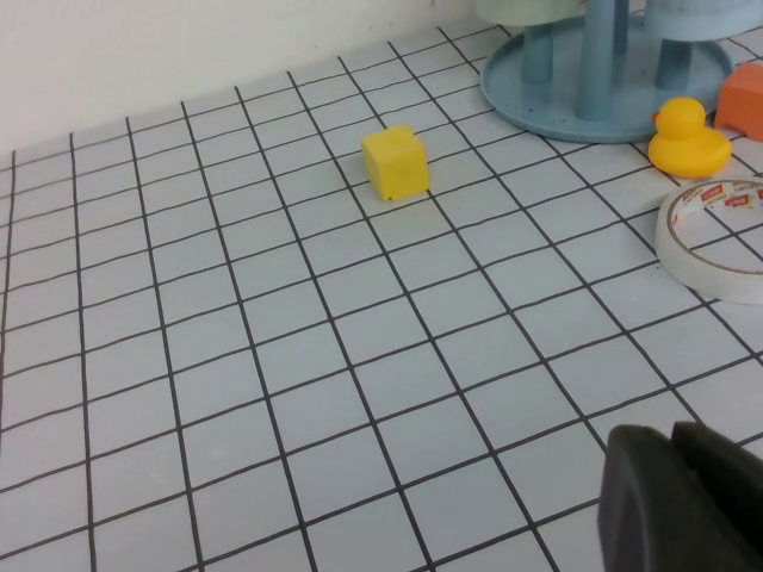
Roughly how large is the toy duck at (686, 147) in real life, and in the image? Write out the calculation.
Actual size: about 5.1 cm
Edge pixels: (659, 112), (709, 176)
Size in pixels = sqrt((709 - 659)^2 + (176 - 112)^2) = 81 px
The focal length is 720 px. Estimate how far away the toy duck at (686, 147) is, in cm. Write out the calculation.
Distance = focal length * actual size / size in pixels = 720 * 5.1 / 81 = 45.3 cm
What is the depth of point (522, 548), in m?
0.313
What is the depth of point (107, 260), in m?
0.490
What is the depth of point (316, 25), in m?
0.637
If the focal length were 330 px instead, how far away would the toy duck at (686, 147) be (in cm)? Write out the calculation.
Distance = focal length * actual size / size in pixels = 330 * 5.1 / 81 = 20.8 cm
